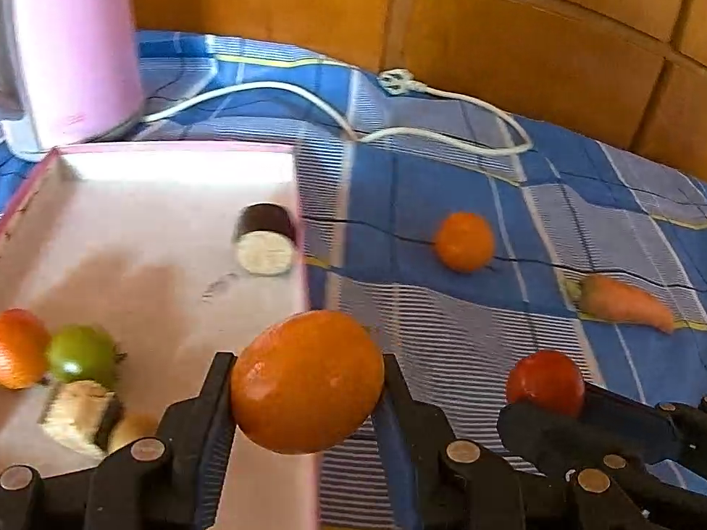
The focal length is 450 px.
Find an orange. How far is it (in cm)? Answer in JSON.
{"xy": [304, 385], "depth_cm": 9.4}
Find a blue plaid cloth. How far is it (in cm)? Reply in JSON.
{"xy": [574, 216], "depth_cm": 34.8}
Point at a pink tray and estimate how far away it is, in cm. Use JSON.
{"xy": [115, 235], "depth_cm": 27.0}
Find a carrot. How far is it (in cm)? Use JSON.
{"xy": [605, 297], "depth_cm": 25.0}
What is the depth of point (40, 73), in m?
0.28
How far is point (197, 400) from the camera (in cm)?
9.5
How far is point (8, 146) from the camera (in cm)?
35.4
